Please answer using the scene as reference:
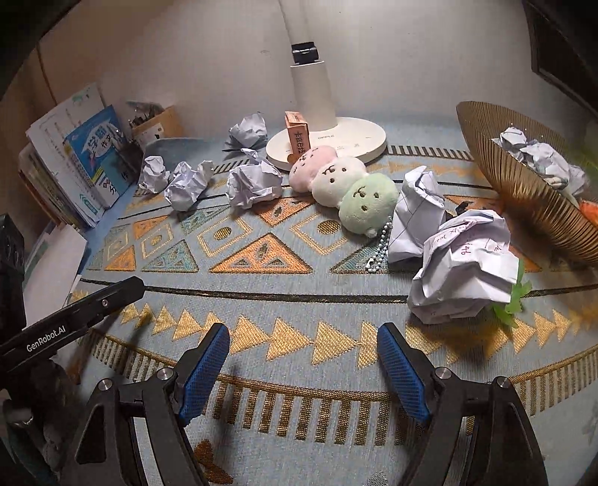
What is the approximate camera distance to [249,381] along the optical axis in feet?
0.400

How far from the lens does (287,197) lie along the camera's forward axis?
0.221 metres

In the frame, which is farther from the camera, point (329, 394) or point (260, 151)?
point (260, 151)

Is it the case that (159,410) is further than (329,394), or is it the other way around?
(329,394)

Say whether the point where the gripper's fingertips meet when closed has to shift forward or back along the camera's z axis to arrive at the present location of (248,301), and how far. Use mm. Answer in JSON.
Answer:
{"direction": "forward", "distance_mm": 27}

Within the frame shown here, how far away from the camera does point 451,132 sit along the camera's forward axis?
0.258m

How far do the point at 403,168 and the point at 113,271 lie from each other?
14.50 inches

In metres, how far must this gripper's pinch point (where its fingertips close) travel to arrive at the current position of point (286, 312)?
0.021

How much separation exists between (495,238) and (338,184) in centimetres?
11.7

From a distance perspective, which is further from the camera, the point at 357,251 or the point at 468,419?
the point at 357,251

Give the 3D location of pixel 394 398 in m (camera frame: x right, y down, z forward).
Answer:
(0.049, 0.071, 0.100)

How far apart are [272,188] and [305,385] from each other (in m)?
0.166

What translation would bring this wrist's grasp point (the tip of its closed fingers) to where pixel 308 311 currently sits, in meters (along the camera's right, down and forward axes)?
(0.003, -0.007, 0.014)

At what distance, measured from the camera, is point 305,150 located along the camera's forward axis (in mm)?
223

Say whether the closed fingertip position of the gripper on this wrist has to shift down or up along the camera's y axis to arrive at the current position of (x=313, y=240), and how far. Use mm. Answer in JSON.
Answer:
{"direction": "up", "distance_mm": 55}

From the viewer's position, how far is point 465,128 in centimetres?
13.9

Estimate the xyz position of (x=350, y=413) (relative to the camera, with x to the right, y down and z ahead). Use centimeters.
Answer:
(2.5, 7.8, 10.1)

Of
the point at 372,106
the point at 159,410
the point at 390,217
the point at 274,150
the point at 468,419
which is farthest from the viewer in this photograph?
the point at 372,106

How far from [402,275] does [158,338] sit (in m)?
0.189

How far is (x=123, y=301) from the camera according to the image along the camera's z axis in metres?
0.131

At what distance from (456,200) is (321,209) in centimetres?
13.1

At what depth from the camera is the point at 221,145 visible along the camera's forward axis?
368 mm

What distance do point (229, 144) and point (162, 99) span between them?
21.7cm

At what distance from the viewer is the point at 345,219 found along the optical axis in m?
0.160

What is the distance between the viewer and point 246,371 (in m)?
0.127

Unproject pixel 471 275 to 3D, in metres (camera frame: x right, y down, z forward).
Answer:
(0.075, 0.005, 0.081)

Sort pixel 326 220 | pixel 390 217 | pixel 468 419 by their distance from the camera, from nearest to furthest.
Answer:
pixel 468 419 → pixel 390 217 → pixel 326 220
